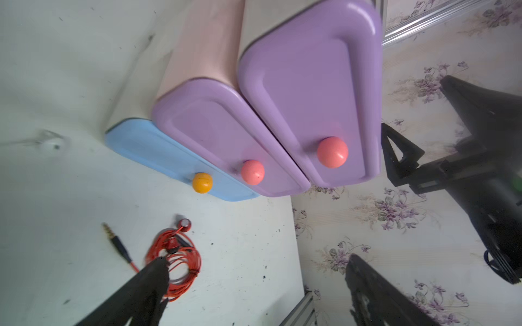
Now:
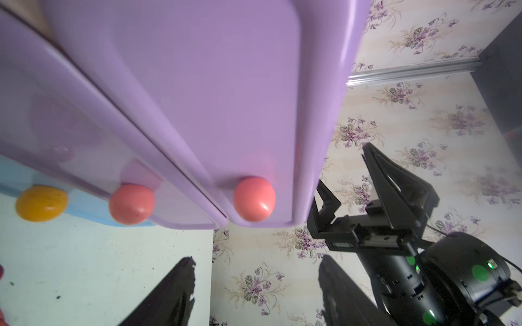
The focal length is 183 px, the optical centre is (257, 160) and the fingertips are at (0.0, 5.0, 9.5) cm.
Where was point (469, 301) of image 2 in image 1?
out of view
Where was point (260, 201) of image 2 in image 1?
[336, 152]
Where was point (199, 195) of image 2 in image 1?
[290, 160]
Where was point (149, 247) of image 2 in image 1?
[250, 219]
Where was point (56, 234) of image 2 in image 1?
[203, 205]
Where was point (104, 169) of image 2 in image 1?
[234, 153]
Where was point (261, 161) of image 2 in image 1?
[333, 126]
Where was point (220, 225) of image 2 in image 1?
[305, 188]
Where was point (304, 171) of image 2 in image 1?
[367, 125]
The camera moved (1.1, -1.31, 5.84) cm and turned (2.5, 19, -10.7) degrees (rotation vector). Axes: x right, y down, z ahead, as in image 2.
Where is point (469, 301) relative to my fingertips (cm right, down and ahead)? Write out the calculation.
In image 1: out of view, so can't triangulate
Depth ~ 18.7 cm
Right of the camera ~ 21.7 cm
Down from the camera ~ 13.5 cm
From the fingertips = (right, down, depth) - fingertips = (21.7, 13.5, 18.7) - (0.0, 5.0, 9.5) = (21.7, 8.5, 9.2) cm
Between the fingers? no
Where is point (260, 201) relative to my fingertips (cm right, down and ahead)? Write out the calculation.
In image 1: (336, 152)
Lens distortion: small, but non-square pixels can throw off triangulation
Depth ~ 9.3 cm
Right of the camera ~ 0.1 cm
Down from the camera ~ 1.9 cm
From the fingertips = (right, down, depth) - fingertips = (0.1, 1.9, 9.3) - (0.0, 5.0, 9.5) = (0.1, -3.1, -0.2) cm
Between the fingers? no
